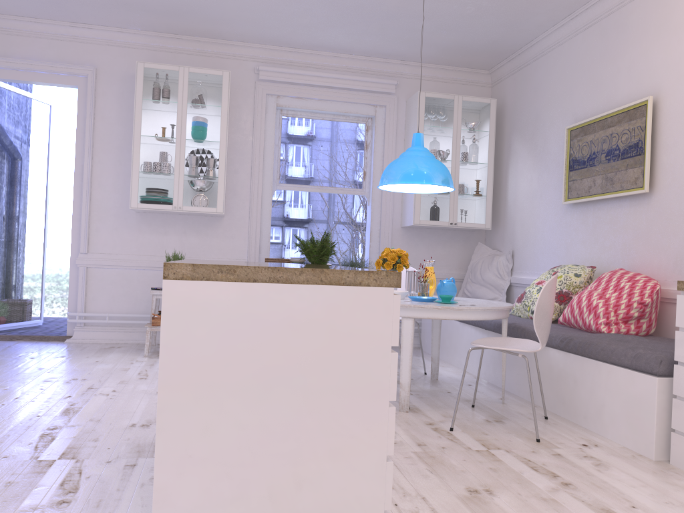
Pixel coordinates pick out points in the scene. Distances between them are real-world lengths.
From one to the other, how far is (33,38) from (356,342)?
5.23m

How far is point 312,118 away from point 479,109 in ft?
5.54

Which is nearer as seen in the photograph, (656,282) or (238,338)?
(238,338)

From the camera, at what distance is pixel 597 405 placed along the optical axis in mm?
3176

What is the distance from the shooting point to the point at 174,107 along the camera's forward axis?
17.4 ft

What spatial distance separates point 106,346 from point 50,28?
296cm

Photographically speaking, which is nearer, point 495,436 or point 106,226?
point 495,436

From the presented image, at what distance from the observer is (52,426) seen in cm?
287

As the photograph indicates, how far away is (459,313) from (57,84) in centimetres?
440

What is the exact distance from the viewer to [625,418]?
296 cm

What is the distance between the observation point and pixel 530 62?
554 centimetres

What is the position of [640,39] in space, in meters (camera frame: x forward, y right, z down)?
(4.07, 2.05, -1.49)

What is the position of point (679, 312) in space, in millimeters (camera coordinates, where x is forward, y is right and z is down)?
(2702, 1540, 257)

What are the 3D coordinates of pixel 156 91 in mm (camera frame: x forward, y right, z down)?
(5263, -1647, -1469)

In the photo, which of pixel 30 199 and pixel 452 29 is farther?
pixel 30 199

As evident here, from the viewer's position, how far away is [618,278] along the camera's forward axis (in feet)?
12.4

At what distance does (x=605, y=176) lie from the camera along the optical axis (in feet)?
14.0

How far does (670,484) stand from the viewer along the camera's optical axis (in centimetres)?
245

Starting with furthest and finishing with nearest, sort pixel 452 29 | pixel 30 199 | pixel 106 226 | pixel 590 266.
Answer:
pixel 30 199
pixel 106 226
pixel 452 29
pixel 590 266

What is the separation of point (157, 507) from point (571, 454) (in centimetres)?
201

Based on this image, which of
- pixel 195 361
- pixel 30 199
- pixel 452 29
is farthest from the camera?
pixel 30 199

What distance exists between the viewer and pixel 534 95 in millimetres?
5453

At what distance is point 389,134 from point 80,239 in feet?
10.4
